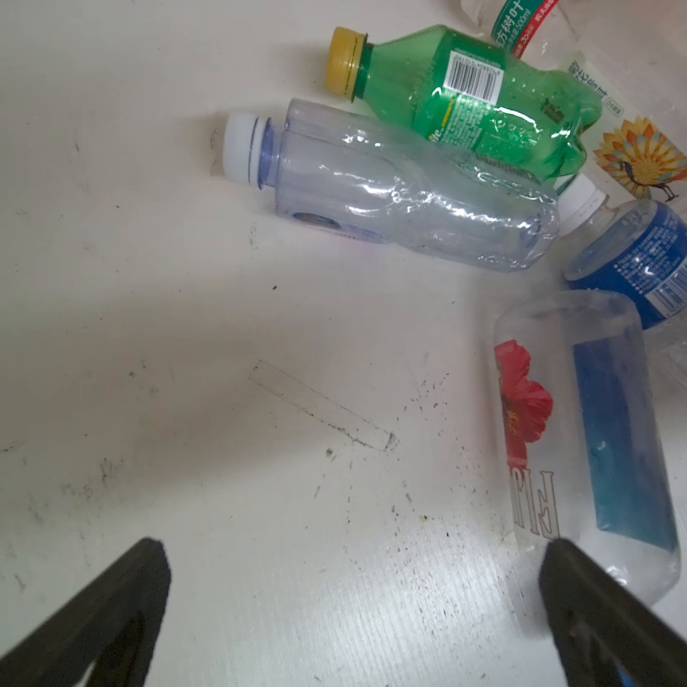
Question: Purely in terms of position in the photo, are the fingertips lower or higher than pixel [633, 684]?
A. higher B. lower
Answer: A

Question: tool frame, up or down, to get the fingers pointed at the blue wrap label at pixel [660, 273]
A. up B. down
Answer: A

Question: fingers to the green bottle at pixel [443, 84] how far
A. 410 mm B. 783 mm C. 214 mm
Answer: C

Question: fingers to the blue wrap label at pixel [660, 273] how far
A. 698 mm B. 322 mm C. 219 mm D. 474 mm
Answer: C

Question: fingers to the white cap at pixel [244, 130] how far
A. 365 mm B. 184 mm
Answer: B

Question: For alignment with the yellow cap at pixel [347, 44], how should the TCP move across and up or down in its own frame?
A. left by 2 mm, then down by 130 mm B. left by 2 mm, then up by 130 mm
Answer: B

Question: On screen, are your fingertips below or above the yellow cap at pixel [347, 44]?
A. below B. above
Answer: A

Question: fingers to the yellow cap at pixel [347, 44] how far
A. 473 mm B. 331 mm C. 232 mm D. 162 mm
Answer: C

